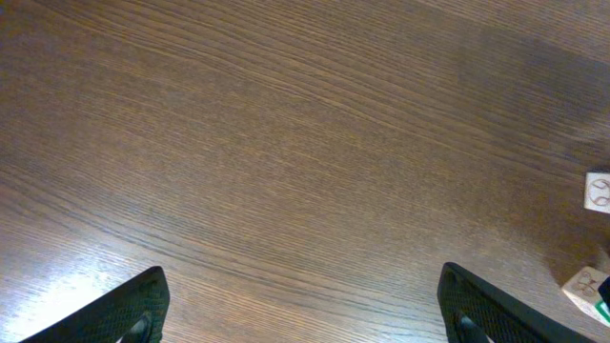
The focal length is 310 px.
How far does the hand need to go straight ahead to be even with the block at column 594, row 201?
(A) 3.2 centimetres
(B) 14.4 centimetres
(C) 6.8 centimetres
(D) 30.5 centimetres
B
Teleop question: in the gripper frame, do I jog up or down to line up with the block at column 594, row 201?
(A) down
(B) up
A
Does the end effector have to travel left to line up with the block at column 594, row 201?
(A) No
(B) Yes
A
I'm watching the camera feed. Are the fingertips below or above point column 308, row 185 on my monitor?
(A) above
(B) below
B
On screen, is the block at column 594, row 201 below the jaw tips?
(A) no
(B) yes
A
